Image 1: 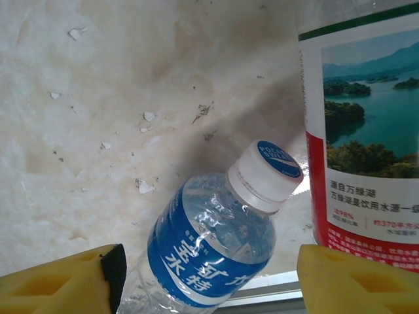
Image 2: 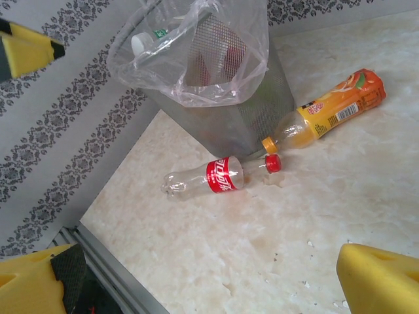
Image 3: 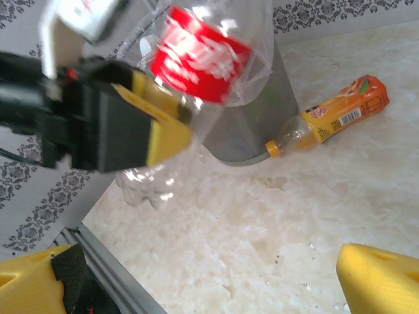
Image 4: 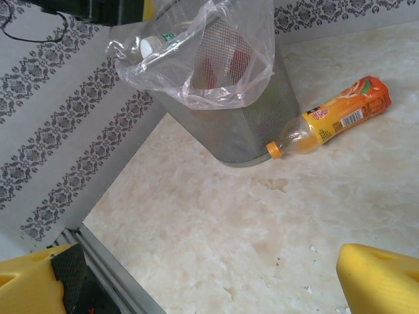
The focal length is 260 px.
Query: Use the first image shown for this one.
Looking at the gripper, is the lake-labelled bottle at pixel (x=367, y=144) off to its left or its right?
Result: Right
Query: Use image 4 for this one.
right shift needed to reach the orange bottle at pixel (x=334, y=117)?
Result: Yes
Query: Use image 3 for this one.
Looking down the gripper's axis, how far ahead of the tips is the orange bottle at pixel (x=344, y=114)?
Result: 32.9 centimeters
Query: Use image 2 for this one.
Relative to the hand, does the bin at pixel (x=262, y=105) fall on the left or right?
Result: Right
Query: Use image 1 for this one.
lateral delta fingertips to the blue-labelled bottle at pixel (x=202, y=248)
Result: Left by 0.4 centimeters
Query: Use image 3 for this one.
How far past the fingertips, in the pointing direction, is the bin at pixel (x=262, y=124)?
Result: 36.2 centimeters
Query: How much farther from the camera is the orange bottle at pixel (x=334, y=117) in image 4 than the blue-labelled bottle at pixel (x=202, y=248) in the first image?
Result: 29.1 centimeters
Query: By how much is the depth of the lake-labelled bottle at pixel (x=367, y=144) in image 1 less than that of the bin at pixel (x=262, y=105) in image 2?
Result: 35.4 centimeters
